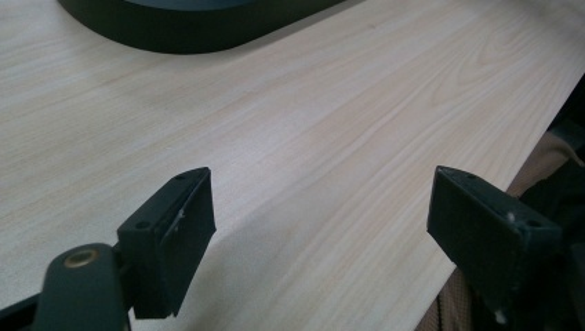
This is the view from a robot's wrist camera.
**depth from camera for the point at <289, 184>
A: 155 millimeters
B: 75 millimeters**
A: 155 millimeters

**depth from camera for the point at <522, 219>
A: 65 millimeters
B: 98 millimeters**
A: 65 millimeters

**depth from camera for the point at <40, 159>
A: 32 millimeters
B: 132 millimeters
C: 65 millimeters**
B: 132 millimeters

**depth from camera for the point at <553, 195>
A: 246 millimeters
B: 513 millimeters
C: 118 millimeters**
A: 246 millimeters

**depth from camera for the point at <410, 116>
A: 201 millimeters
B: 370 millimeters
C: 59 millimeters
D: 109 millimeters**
A: 201 millimeters

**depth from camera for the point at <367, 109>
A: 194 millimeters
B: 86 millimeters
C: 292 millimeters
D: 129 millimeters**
A: 194 millimeters

